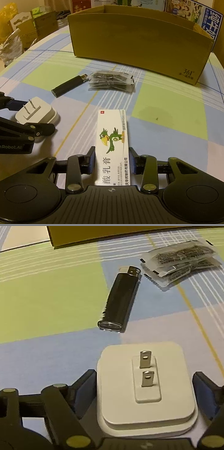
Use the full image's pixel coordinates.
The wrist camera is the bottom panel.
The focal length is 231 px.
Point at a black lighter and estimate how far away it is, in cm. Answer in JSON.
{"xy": [121, 299], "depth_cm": 21.2}
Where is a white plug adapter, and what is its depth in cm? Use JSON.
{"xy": [146, 386], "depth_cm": 12.9}
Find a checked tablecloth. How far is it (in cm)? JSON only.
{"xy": [28, 296], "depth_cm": 22.6}
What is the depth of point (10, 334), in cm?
19.2
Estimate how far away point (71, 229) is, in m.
0.269
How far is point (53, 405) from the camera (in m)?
0.082
